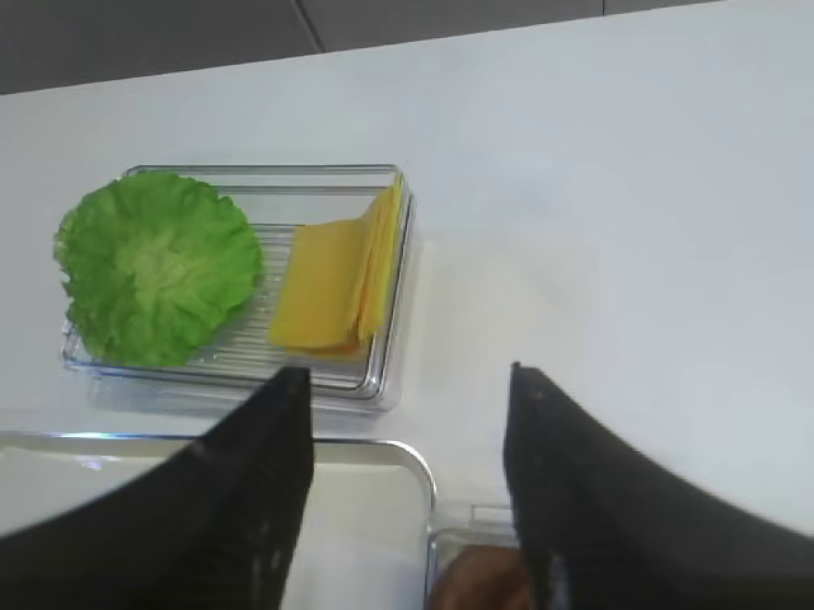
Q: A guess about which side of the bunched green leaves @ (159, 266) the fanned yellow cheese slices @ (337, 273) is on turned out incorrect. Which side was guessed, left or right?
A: Left
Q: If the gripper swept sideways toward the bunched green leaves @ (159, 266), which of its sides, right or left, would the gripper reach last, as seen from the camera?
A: Left
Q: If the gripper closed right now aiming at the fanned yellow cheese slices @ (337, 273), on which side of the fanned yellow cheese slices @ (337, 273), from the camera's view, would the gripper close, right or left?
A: Right
